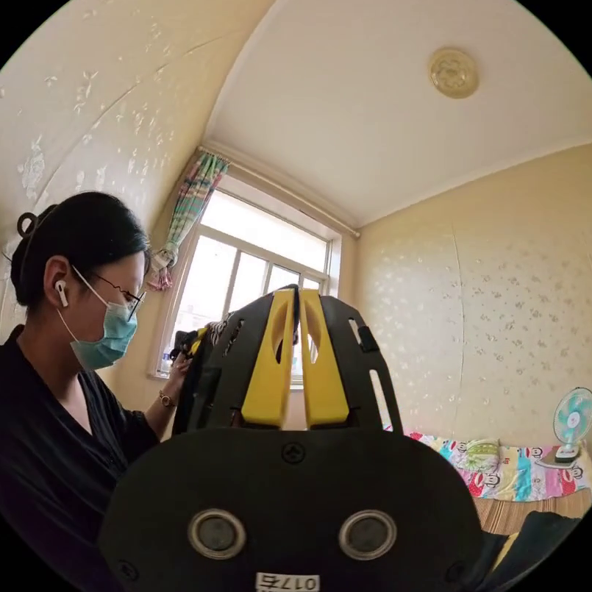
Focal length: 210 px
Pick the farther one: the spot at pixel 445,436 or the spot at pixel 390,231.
the spot at pixel 390,231
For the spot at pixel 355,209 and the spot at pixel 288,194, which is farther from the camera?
the spot at pixel 355,209
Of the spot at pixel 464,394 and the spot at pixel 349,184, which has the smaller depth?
the spot at pixel 464,394
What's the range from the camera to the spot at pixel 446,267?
1.95 m
